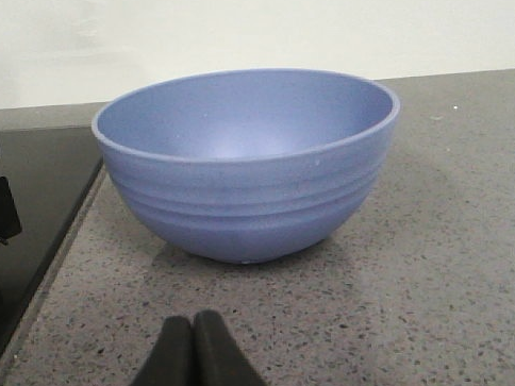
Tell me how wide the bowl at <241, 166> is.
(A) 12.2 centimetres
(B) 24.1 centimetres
A

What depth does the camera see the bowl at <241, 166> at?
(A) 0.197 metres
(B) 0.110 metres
A

